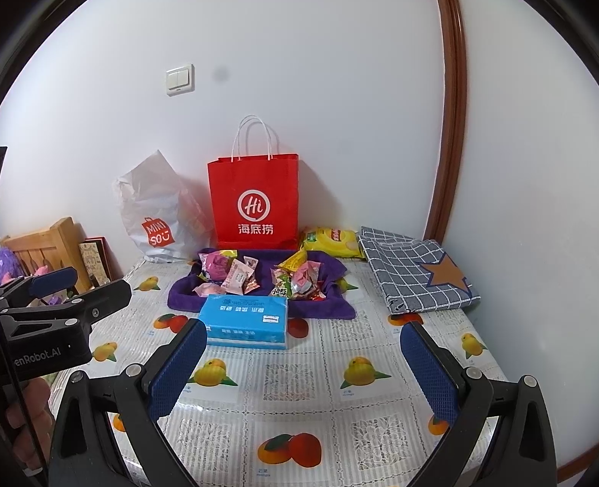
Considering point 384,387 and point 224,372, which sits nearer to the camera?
point 384,387

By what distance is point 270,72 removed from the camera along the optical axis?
0.502 meters

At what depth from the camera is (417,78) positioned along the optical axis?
49.6cm

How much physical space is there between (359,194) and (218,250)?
445 mm

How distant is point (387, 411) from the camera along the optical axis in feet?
0.850

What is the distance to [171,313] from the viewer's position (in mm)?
439

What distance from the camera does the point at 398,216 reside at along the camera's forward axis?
0.723 m

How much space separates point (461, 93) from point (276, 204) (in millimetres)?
645

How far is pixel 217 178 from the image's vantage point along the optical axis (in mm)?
547

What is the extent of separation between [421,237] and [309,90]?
610 mm

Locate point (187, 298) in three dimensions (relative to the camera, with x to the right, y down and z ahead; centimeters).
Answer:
(-23.3, 11.2, 43.8)

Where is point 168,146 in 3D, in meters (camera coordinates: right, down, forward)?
(-0.394, -0.295, 0.584)

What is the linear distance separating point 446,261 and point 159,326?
0.744 metres

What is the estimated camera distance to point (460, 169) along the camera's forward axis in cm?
56.5

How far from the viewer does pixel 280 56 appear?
1.570 feet

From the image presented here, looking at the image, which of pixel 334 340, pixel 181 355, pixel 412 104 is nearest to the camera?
pixel 181 355

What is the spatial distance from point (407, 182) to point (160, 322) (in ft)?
2.527

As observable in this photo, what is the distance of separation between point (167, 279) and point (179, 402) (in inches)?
14.31

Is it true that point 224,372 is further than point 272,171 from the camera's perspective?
No

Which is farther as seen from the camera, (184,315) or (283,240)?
(283,240)

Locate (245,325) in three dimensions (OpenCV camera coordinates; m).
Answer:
(-0.087, 0.131, 0.354)

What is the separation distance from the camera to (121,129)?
53.4 centimetres

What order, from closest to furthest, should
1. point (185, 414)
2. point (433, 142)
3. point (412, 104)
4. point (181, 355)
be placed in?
point (181, 355) → point (185, 414) → point (412, 104) → point (433, 142)
